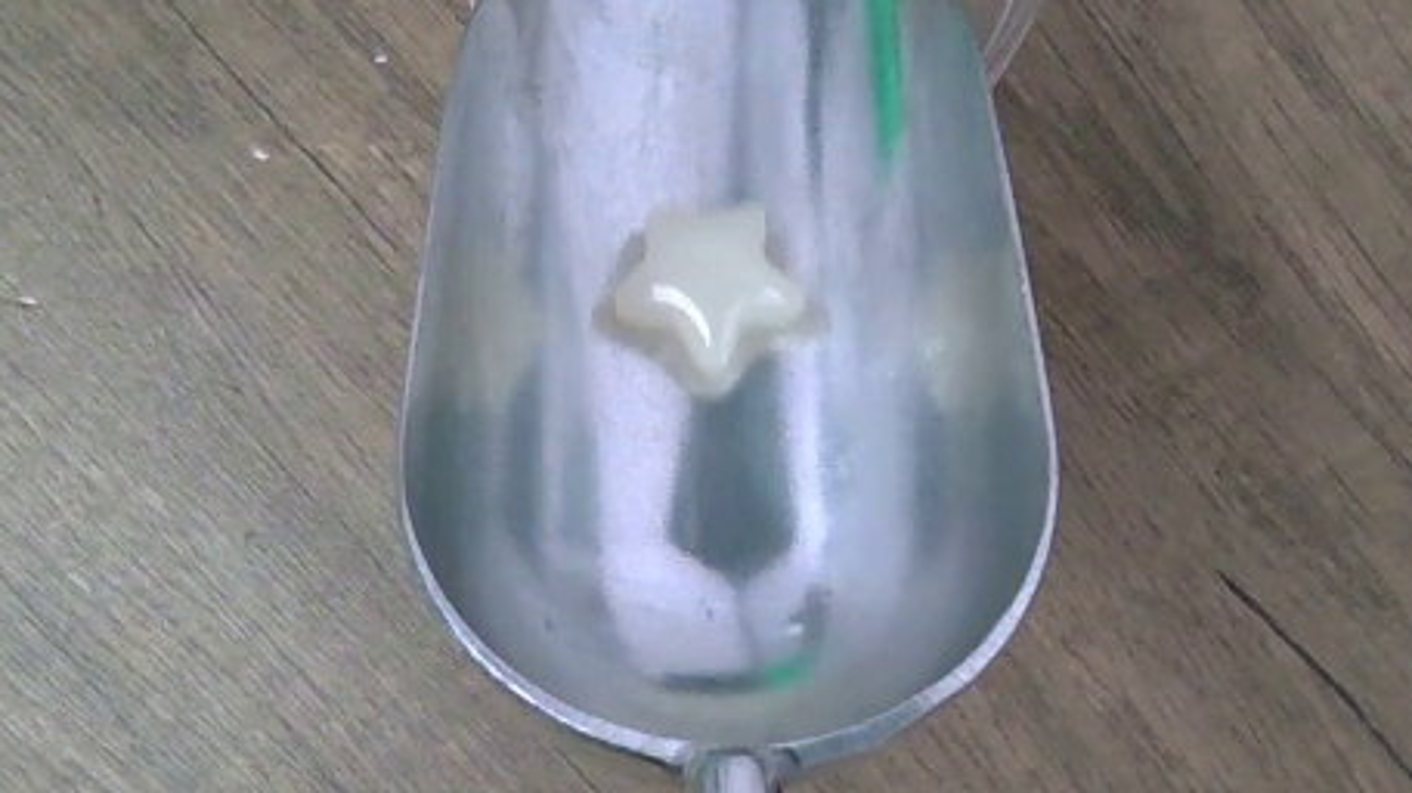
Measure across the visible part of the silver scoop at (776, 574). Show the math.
True size: about 5.1 cm
Edges: (425, 574), (1038, 574)
Size in the image = 1038 - 425 = 613 px
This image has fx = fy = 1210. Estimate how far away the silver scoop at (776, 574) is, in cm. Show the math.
Depth = focal length * true size / size in the image = 1210 * 5.1 / 613 = 10.1 cm
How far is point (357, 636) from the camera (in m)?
0.221
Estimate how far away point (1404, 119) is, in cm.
22.7
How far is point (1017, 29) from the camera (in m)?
0.218
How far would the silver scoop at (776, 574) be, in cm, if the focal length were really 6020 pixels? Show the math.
Depth = focal length * true size / size in the image = 6020 * 5.1 / 613 = 50.1 cm
